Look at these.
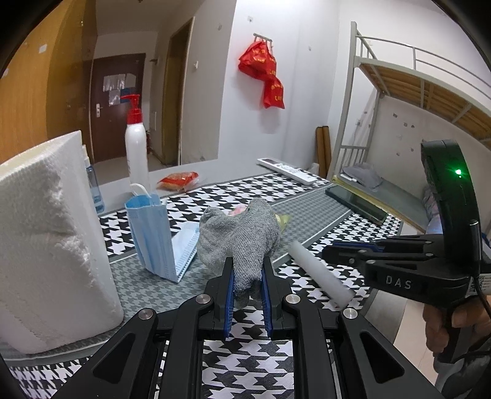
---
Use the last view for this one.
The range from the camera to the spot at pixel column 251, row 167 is 53.9 cm.
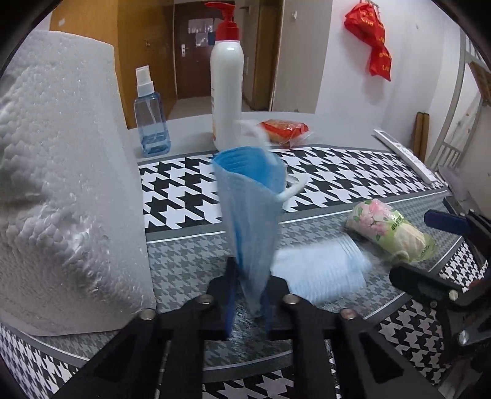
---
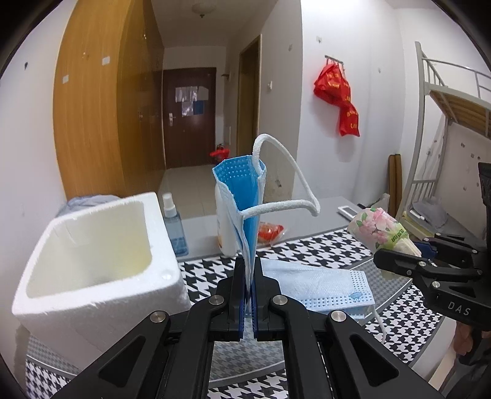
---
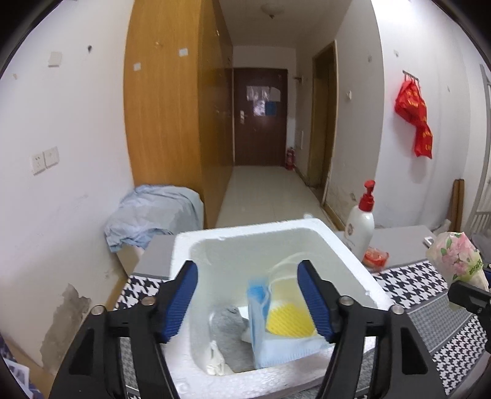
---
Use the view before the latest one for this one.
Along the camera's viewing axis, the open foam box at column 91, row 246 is 19.6 cm out.
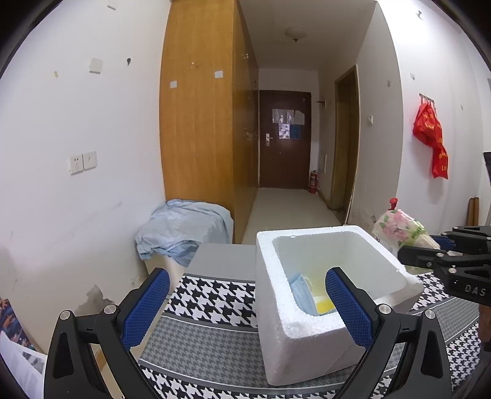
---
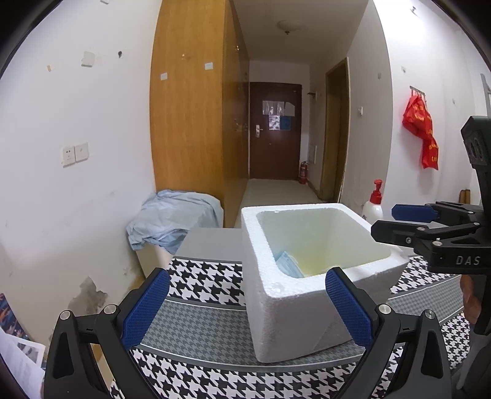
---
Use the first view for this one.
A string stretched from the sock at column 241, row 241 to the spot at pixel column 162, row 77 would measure 305.1 cm.
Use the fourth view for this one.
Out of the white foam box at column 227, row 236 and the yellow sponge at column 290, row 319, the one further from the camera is the yellow sponge.
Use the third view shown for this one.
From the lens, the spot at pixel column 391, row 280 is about 28.7 cm away.
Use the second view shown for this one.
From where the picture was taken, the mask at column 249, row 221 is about 6.9 cm away.
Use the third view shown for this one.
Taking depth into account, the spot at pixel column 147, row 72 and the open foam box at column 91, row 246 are 235.7 cm apart.
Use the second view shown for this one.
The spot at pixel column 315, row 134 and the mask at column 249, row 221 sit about 29.6 cm from each other.
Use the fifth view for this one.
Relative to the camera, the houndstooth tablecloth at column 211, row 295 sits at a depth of 36.0 cm.
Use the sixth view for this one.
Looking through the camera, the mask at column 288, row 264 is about 29.3 cm away.
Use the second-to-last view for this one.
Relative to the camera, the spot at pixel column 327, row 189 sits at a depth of 291.3 cm.
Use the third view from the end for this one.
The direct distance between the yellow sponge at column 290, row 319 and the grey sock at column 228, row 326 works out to 9.2 cm.
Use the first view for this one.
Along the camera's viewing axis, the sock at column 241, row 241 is 11.4 cm out.
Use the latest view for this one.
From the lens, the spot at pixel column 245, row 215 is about 25.9 cm away.
